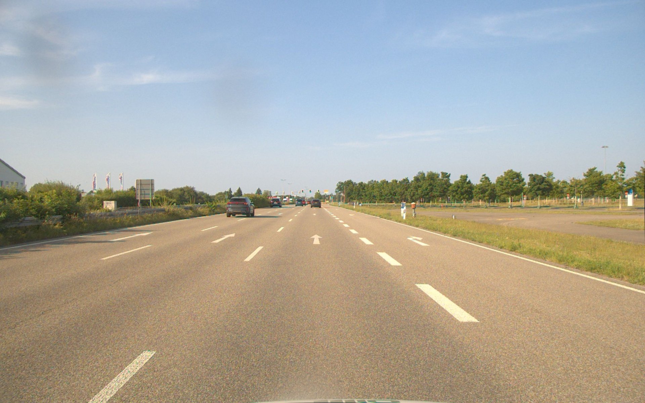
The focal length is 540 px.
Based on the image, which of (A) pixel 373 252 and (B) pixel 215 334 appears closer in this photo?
(B) pixel 215 334

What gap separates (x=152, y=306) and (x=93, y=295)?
1.33m

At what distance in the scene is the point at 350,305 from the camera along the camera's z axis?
7860 mm

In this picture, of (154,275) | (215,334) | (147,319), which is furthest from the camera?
(154,275)

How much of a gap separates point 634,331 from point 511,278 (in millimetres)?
4188

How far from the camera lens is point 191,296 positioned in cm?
838

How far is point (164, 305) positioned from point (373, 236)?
15302 mm

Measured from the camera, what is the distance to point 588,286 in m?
9.84

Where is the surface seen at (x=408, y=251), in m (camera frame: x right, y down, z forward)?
(2.38, 1.50, 16.06)

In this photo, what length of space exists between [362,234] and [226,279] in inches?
545

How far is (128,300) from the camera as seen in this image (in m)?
8.02

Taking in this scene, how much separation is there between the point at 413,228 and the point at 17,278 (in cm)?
2155

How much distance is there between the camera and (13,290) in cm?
874

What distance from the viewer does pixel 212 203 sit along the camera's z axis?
2053 inches

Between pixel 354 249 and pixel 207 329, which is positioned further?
pixel 354 249

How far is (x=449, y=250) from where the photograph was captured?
1645 centimetres

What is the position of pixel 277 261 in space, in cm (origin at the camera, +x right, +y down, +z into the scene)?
(-122, 147, 1326)

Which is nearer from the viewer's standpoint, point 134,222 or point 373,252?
point 373,252

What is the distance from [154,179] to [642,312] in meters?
71.1

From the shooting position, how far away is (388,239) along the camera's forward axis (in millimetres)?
20404

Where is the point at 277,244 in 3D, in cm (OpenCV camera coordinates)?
(-169, 146, 1807)

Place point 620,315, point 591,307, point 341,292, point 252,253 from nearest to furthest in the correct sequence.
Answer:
point 620,315
point 591,307
point 341,292
point 252,253

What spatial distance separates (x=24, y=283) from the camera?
9503 mm
